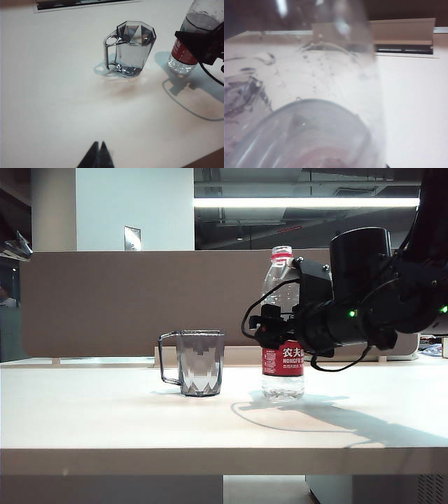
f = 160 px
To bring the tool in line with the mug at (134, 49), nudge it right.
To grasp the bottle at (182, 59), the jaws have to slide right.
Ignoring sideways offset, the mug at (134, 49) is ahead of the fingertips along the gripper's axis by 23.8 cm.
